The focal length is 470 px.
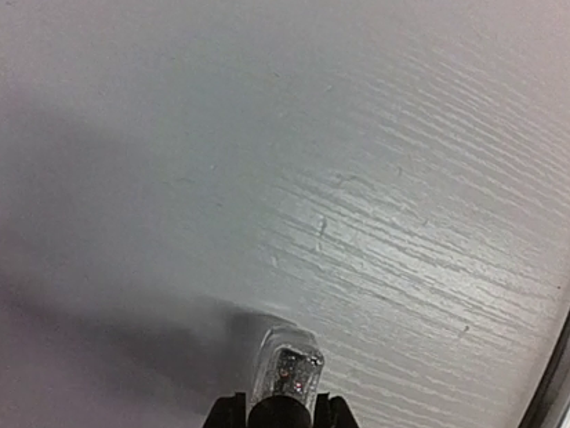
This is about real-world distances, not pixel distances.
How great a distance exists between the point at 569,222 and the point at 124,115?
0.169 m

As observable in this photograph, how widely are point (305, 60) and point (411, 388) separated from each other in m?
0.119

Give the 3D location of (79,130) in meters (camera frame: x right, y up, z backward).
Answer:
(-0.068, 0.027, -0.143)

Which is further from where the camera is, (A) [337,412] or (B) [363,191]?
(B) [363,191]

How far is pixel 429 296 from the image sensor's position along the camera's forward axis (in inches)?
6.09

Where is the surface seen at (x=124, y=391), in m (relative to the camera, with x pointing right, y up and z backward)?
(-0.053, -0.060, -0.143)

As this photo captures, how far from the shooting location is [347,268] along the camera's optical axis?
5.97 inches

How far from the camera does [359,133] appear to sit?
153mm

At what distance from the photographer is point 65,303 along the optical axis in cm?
14.2

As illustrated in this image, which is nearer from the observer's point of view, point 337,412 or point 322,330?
point 337,412

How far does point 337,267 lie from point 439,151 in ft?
0.175

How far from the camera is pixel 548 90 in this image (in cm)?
16.2

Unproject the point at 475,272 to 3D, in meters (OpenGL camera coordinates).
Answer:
(0.067, -0.022, -0.157)

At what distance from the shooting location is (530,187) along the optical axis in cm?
16.0

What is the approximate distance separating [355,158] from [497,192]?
0.055m

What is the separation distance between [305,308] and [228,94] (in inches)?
2.90

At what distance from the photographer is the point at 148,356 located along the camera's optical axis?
0.144 m

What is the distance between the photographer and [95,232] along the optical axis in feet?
0.470

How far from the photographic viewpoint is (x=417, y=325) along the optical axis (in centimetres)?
15.4

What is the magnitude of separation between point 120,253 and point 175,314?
26 millimetres
